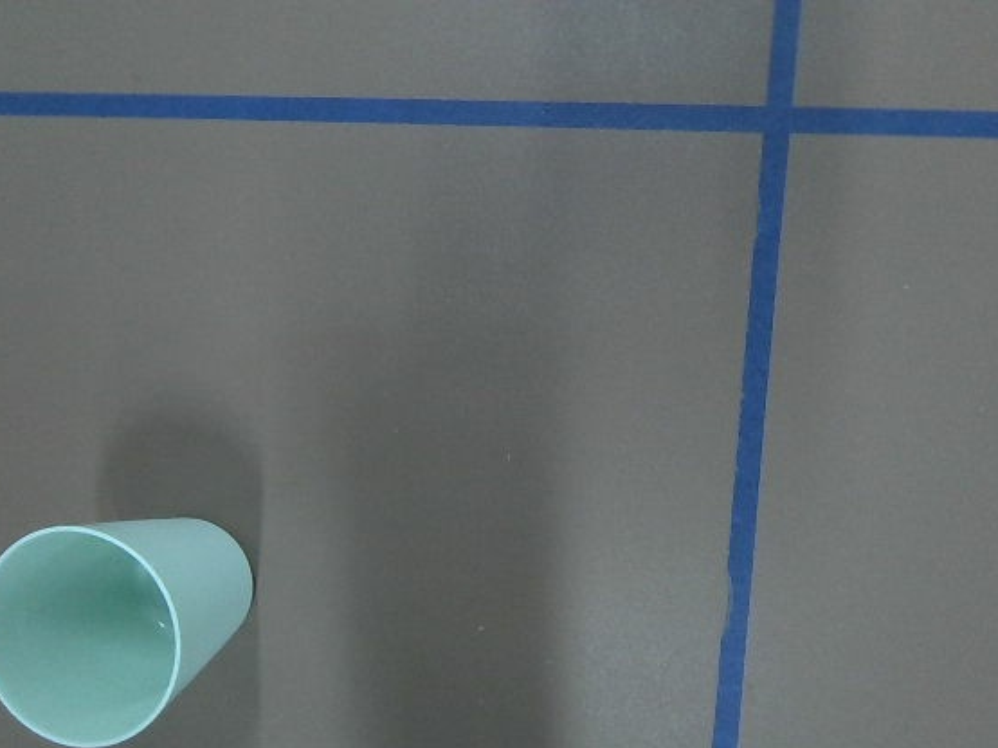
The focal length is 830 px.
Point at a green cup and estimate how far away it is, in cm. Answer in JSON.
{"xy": [105, 617], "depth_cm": 34.8}
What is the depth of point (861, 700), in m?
0.33
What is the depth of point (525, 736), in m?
0.35
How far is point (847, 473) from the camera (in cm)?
32.9
